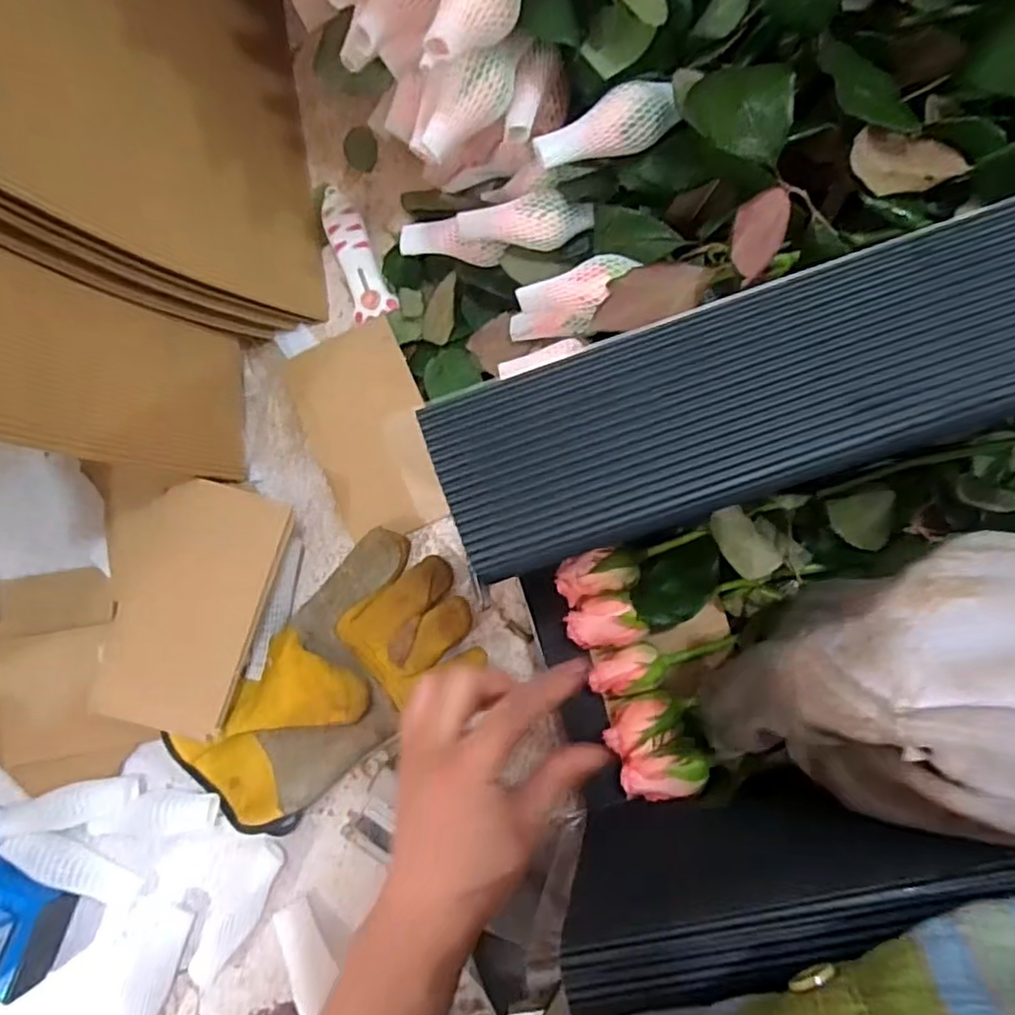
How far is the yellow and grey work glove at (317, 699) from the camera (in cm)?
39.7
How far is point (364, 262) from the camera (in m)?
0.435
